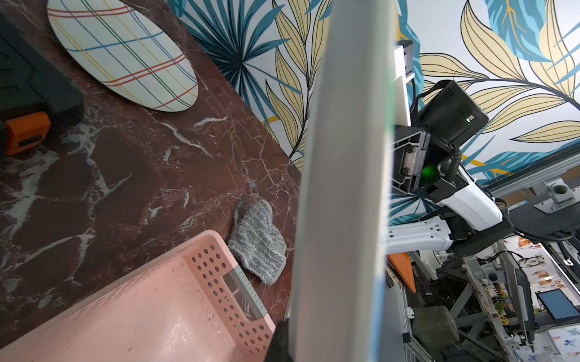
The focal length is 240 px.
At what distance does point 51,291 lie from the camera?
10.48 inches

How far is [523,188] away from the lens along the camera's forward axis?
2.211 ft

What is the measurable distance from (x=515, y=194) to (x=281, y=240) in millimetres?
750

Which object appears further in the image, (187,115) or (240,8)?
(240,8)

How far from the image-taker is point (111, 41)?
0.483 metres

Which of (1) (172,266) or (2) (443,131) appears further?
(1) (172,266)

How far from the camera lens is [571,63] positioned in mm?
548

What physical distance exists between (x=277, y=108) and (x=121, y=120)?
1.513 ft

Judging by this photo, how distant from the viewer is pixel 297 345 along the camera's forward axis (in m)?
0.066

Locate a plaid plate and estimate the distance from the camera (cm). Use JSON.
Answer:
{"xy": [122, 48], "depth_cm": 49.4}

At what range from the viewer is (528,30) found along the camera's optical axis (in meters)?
0.543

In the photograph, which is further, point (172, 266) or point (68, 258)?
point (172, 266)

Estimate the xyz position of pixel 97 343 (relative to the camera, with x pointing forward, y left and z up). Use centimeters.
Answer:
(26.9, 21.2, -16.9)

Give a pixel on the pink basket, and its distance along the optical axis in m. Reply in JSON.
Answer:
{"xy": [102, 333], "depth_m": 0.275}

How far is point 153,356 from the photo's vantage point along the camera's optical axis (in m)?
0.298

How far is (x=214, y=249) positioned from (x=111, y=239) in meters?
0.132

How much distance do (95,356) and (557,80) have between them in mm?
992

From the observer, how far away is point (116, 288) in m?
0.239

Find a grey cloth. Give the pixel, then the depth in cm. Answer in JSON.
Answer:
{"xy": [258, 240], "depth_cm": 48.1}

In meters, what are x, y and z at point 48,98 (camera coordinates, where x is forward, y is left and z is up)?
(0.282, 0.266, 0.084)
